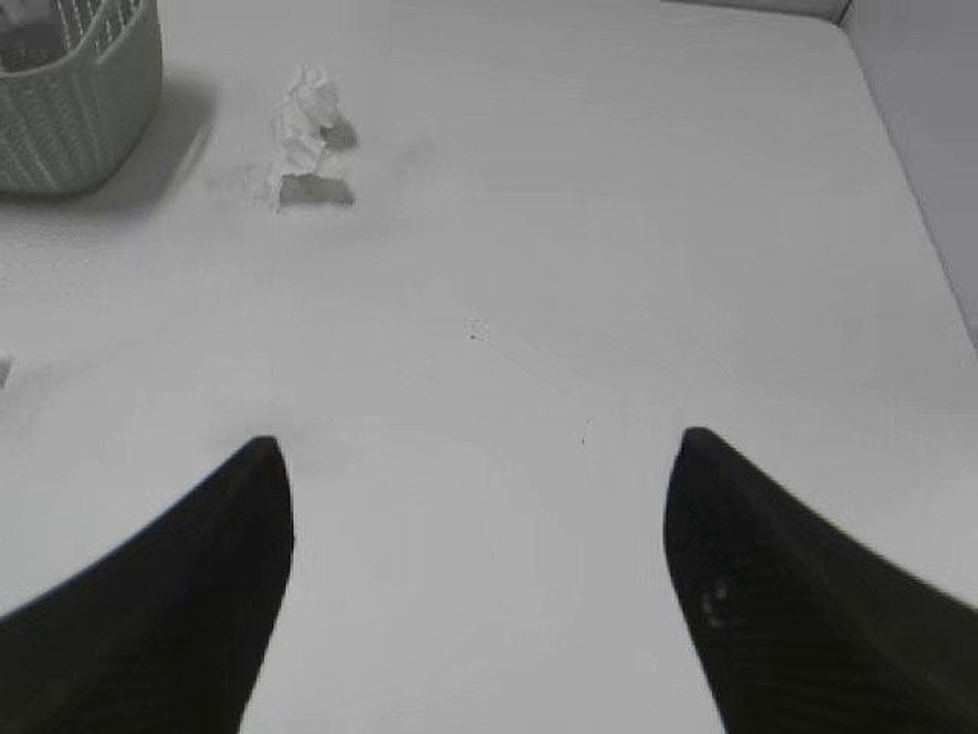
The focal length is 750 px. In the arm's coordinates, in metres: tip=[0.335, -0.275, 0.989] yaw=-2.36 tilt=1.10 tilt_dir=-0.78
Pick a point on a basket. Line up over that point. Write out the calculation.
Basket: pixel (77, 113)
Spot straight below the gripper: below the image
Gap right in the image ≈ -0.208 m
Gap up in the image ≈ 0.283 m
Image right, in the arm's axes = (cos(yaw), sin(yaw)) = (cos(-2.36), sin(-2.36)) = (-0.710, -0.704)
Image up, in the arm's axes = (-sin(yaw), cos(yaw)) = (0.704, -0.710)
Move = gap right × image right + gap up × image up = -0.208 × (-0.710, -0.704) + 0.283 × (0.704, -0.710) = (0.347, -0.054) m
Target = tip + move = (0.335, -0.275) + (0.347, -0.054) = (0.682, -0.329) m
Distance to move = √(0.347² + (-0.054)²) = 0.351 m
Already lined up (within 0.02 m)? 0.351 ≥ 0.02, so no
